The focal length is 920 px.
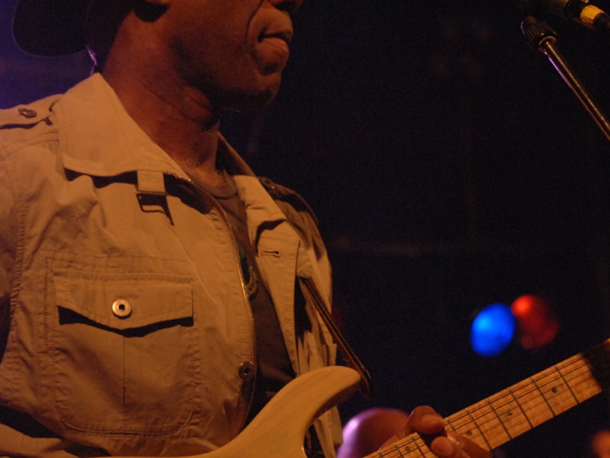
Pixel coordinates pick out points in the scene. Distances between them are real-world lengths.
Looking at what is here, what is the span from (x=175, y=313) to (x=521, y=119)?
26.3 feet

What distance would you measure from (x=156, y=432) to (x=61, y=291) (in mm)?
407

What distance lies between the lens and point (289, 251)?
2.83 m

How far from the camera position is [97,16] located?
10.0 ft

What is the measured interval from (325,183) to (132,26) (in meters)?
6.63

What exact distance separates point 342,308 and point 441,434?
739 cm

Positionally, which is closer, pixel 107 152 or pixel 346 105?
pixel 107 152

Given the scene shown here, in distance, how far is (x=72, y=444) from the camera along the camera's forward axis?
2.21m

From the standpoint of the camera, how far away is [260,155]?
9.25m

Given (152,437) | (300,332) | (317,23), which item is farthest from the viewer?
(317,23)

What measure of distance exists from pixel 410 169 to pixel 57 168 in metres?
7.51

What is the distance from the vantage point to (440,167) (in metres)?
9.82

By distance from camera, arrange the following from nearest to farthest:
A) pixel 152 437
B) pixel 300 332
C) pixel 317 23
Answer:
1. pixel 152 437
2. pixel 300 332
3. pixel 317 23

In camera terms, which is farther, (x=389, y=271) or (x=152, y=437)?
(x=389, y=271)

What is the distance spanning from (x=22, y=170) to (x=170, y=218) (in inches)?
15.2

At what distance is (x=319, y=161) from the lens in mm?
9453

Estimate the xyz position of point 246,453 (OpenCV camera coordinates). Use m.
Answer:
(-0.14, 0.54, 2.21)

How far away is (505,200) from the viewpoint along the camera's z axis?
32.6 ft

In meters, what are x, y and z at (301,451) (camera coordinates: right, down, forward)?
(-0.01, 0.54, 2.23)

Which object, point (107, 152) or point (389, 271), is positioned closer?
point (107, 152)

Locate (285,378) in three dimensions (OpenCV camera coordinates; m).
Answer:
(-0.05, 0.42, 2.58)

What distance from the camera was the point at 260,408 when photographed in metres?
2.51

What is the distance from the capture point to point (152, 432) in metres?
2.24
